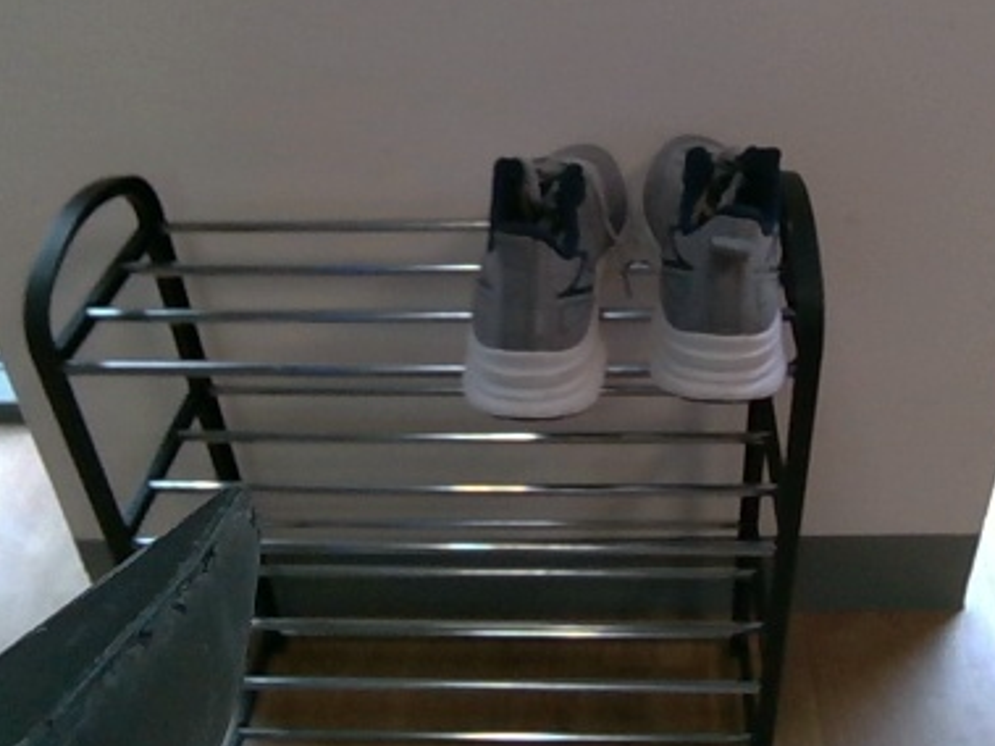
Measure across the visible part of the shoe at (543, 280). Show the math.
Real span ~ 5.7 cm
Edge pixels: (482, 272), (594, 288)
Apparent span = sqrt((594 - 482)**2 + (288 - 272)**2) = 113 px
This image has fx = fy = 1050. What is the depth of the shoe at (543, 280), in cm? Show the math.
Depth = focal length * real span / apparent span = 1050 * 5.7 / 113 = 53.0 cm
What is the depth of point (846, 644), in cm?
100.0
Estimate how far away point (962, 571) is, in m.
0.99
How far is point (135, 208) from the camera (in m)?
0.65
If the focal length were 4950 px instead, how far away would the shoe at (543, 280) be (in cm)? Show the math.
Depth = focal length * real span / apparent span = 4950 * 5.7 / 113 = 249.7 cm
